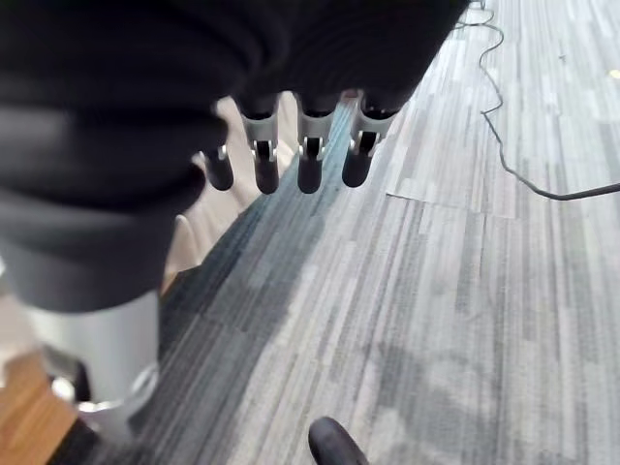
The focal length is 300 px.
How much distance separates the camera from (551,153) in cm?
82.6

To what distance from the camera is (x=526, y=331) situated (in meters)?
0.57

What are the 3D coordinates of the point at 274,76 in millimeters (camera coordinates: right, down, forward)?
(-7, -43, 76)

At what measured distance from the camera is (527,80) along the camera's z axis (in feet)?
3.41

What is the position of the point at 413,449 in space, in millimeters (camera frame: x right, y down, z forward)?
(176, 320, 488)

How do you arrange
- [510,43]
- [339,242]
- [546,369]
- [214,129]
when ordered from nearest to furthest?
1. [214,129]
2. [546,369]
3. [339,242]
4. [510,43]

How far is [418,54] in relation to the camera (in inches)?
3.15

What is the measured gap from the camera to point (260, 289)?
0.68m

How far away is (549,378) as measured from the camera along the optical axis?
1.719ft

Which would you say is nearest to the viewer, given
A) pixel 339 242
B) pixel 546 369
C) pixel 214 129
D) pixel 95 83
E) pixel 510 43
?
pixel 95 83

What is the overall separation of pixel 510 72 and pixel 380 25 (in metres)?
1.37

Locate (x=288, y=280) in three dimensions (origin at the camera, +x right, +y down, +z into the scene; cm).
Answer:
(-3.4, 6.9, 68.4)

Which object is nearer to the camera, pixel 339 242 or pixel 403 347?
pixel 403 347

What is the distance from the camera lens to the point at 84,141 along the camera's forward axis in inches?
1.73

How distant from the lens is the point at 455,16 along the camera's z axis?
0.236 ft

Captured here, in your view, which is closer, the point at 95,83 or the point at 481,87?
the point at 95,83

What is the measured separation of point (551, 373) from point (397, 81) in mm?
653

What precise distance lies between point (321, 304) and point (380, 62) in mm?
588

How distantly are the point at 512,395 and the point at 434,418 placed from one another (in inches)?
5.53

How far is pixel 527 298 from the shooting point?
0.60 m

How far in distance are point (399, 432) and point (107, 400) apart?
1.806ft

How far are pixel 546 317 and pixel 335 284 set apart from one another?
0.41 meters

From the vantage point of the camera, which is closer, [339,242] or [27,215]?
[27,215]
